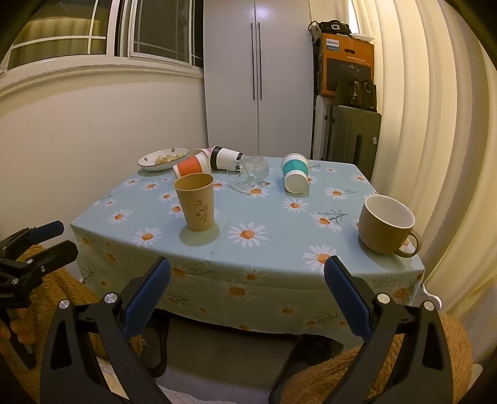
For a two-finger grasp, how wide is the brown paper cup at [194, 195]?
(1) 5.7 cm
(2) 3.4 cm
(1) 5.7 cm
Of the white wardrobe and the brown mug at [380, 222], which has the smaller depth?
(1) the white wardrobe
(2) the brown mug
(2) the brown mug
